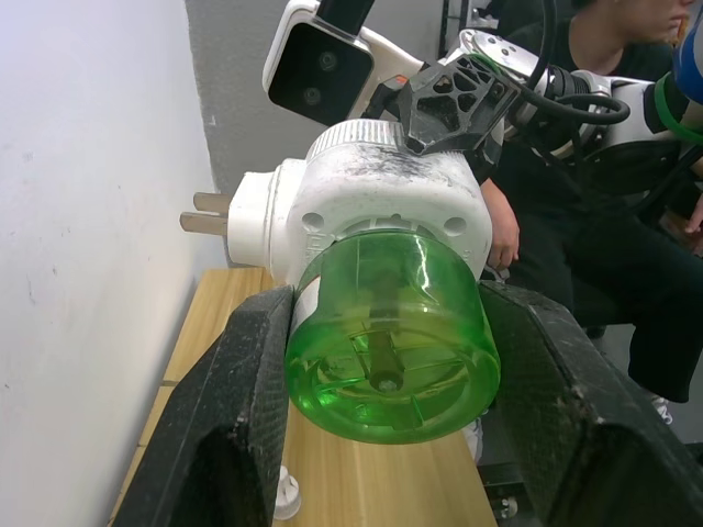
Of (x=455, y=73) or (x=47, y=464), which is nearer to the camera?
(x=455, y=73)

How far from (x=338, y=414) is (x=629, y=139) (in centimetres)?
28.5

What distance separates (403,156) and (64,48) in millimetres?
331

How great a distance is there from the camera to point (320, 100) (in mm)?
206

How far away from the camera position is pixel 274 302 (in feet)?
0.283

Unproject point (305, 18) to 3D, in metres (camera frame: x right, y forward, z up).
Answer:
(-0.019, 0.183, 0.102)

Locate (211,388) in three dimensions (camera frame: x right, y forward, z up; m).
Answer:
(-0.020, 0.063, -0.018)

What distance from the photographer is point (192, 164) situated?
631 mm

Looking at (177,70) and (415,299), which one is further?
(177,70)

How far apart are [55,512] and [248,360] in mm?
299

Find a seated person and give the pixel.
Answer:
(599, 220)

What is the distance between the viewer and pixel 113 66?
0.393 m

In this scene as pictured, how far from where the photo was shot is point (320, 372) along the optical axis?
0.081 metres

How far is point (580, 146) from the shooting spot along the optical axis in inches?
11.39

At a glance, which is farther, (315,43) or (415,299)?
(315,43)

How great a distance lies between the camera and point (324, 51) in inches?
7.46

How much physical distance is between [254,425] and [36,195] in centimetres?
28.7

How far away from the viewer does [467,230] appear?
100mm
